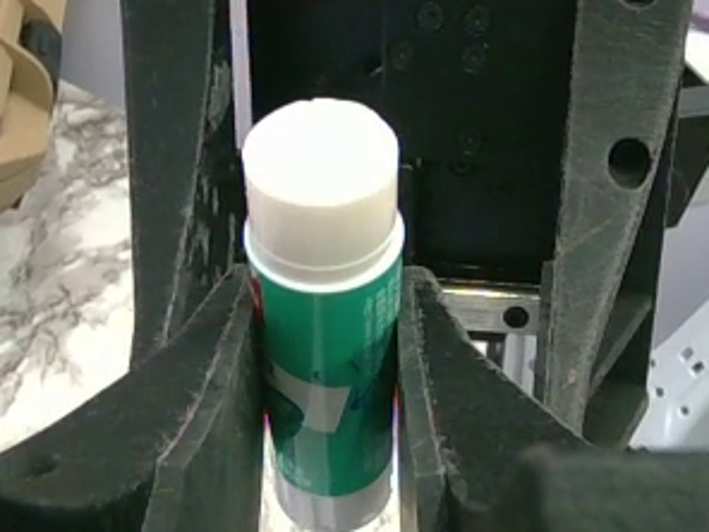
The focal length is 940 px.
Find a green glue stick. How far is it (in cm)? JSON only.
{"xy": [324, 159], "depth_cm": 10.6}
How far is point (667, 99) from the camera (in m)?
0.173
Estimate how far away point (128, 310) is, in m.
0.678
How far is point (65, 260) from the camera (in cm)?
69.0
